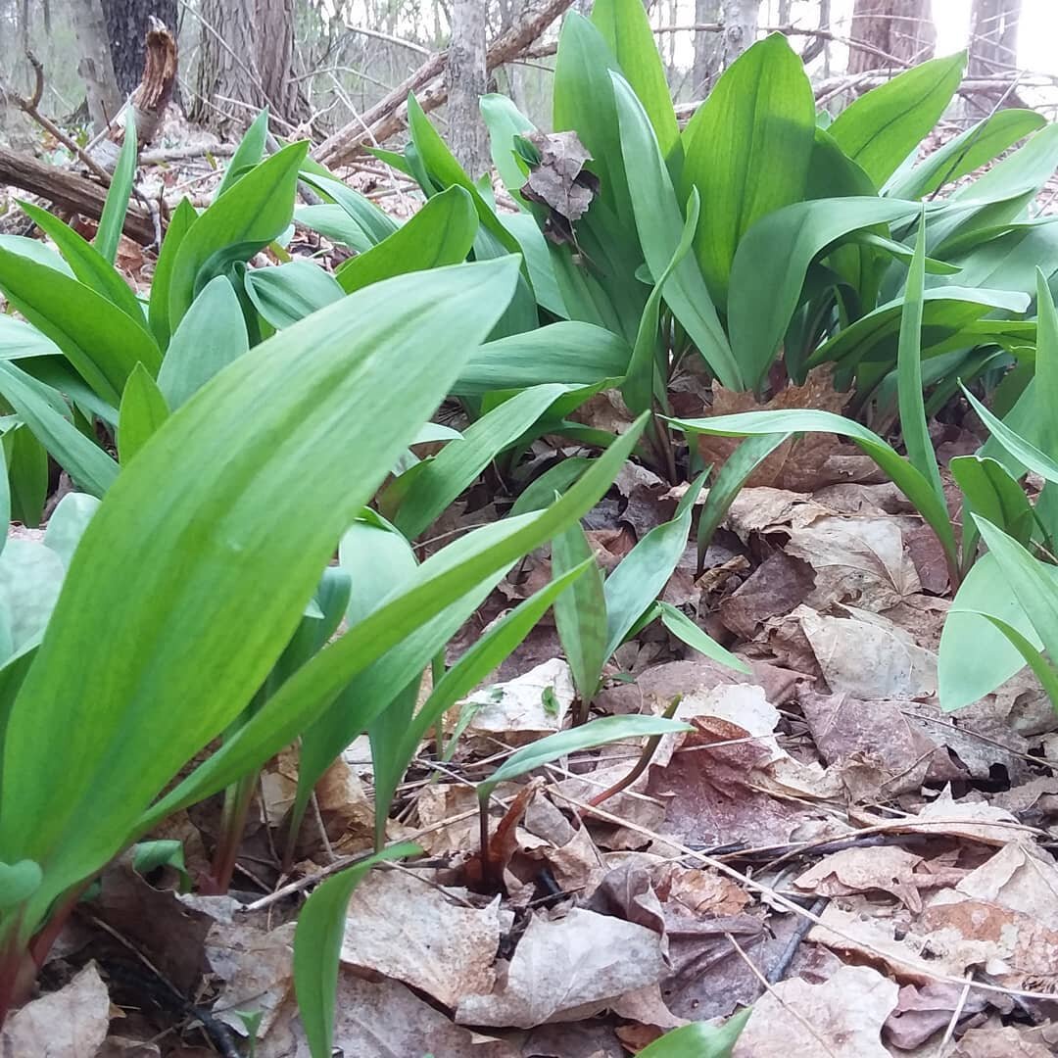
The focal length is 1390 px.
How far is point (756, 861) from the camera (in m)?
0.573
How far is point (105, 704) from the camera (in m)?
0.383
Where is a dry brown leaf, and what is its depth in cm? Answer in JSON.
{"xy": [568, 971], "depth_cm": 48.2}
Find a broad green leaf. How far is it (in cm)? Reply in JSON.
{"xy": [389, 633], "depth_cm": 37.6}
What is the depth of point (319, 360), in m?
0.363
